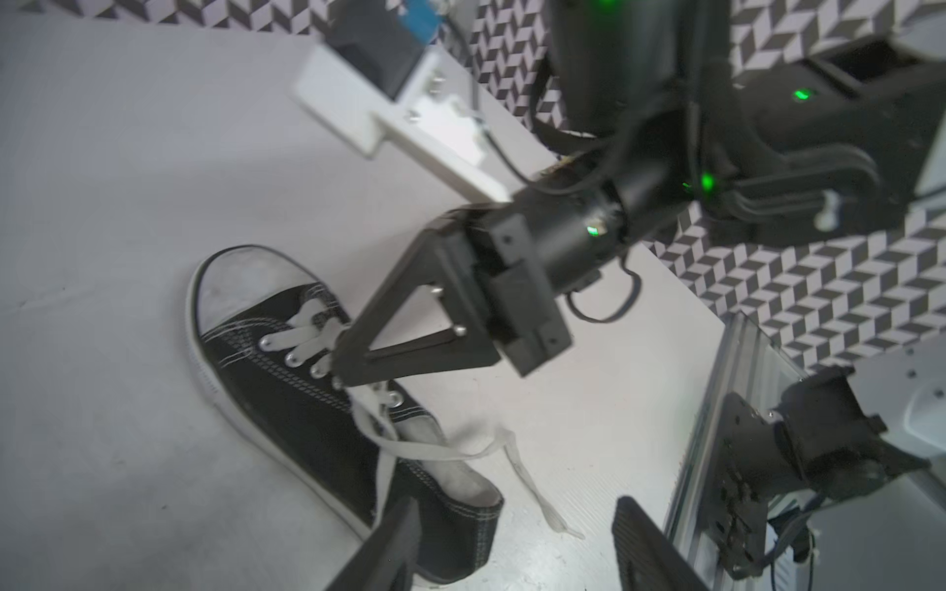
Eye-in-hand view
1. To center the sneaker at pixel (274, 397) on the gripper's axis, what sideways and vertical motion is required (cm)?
The gripper should go 13.7 centimetres to the left and 4.8 centimetres down.
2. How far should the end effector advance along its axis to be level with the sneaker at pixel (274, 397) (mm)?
Looks like 98 millimetres.
